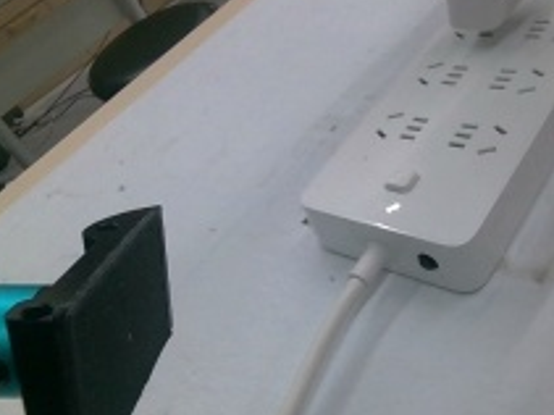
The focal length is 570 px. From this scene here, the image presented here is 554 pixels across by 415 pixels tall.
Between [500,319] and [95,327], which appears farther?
[500,319]

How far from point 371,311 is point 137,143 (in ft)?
0.830

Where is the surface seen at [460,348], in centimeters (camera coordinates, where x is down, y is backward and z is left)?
(5.3, -21.0, -7.0)

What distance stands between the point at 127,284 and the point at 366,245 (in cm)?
16.8

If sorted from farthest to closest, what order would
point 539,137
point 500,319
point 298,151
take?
1. point 298,151
2. point 539,137
3. point 500,319

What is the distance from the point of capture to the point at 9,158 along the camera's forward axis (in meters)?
2.049

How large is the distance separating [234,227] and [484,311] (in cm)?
14.6

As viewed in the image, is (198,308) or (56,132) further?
(56,132)

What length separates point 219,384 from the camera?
24.3cm

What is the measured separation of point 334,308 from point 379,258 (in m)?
0.028

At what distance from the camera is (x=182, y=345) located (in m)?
0.268

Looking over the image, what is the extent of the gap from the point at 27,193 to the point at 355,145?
278 mm

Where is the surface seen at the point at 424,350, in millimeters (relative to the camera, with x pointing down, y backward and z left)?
(56, -215, -57)

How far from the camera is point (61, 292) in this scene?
0.077m

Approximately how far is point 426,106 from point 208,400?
169 millimetres

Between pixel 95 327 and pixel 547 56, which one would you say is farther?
pixel 547 56

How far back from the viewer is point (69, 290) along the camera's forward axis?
0.078m

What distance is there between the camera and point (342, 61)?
1.303 ft

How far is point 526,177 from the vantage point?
0.232m

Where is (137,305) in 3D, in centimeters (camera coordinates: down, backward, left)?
(1.6, -9.4, 2.2)

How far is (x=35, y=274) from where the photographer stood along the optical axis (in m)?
0.358

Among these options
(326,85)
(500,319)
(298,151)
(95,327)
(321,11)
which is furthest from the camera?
(321,11)

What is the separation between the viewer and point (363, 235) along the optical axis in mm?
241
